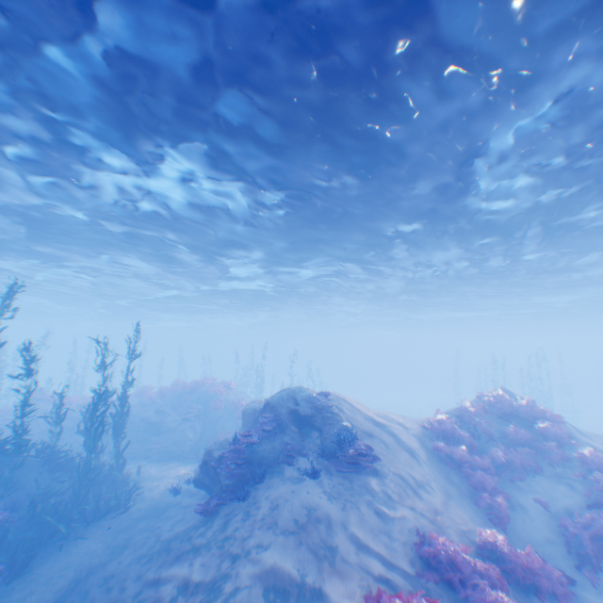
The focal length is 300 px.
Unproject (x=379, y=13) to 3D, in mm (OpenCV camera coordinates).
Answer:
(1585, -5870, 6148)

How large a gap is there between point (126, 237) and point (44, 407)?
13427mm

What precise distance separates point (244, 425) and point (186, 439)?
20.0 feet

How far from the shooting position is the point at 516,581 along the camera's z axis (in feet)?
24.7

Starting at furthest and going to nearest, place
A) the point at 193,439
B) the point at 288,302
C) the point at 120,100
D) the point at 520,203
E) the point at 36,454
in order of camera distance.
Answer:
the point at 288,302 > the point at 193,439 > the point at 520,203 > the point at 36,454 > the point at 120,100

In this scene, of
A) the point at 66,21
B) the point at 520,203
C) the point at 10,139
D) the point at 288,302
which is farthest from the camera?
the point at 288,302

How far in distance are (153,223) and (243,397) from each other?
16.6 m

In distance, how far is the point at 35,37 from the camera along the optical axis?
6.72 m

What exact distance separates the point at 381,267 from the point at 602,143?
13071mm

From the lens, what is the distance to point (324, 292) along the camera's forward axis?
97.6ft

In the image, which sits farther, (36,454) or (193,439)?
(193,439)

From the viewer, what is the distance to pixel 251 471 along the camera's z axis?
33.3 ft

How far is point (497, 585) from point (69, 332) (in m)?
93.4

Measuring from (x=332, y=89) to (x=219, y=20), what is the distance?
299cm

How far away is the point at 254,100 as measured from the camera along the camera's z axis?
822cm

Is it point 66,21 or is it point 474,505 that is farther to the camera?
point 474,505

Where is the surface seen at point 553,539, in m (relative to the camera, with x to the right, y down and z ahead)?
(7.90, 7.46, 9.45)

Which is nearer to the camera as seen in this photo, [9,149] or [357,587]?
[357,587]

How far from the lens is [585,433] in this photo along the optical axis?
48.5 feet

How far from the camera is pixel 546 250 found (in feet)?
59.6

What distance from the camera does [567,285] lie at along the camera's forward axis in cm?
2581

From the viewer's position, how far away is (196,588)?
22.7 ft

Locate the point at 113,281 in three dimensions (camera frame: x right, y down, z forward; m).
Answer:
(-16.84, -1.82, 27.02)
